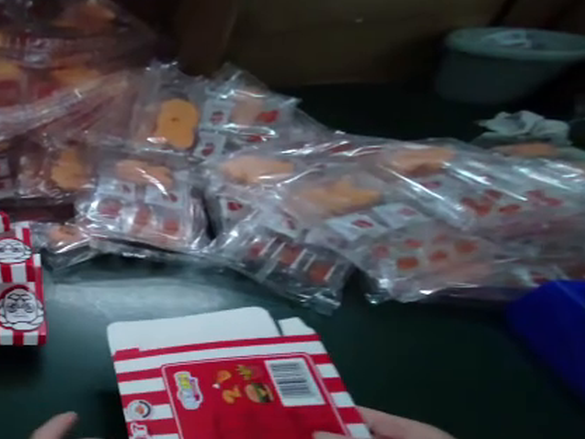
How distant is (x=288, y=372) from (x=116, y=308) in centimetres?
18.3

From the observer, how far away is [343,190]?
0.651m

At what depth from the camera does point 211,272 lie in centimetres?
56.7

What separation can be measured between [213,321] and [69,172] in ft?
1.099

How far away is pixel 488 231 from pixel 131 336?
418 mm

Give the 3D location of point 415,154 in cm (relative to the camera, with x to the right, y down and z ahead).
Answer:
(12.4, -9.7, 72.5)

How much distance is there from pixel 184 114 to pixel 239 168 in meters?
0.122

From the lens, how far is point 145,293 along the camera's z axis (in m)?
0.478

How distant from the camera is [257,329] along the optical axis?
0.373 m

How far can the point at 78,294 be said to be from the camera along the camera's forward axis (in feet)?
1.429

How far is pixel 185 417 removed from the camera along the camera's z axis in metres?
0.299

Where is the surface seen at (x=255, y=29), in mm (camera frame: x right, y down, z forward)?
(-94, -577, 1257)

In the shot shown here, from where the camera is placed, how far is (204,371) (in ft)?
1.068

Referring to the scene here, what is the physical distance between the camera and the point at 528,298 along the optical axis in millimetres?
583

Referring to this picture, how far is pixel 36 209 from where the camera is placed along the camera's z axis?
0.545 metres

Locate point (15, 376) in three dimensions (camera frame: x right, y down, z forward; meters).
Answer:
(-0.216, 0.184, 0.334)
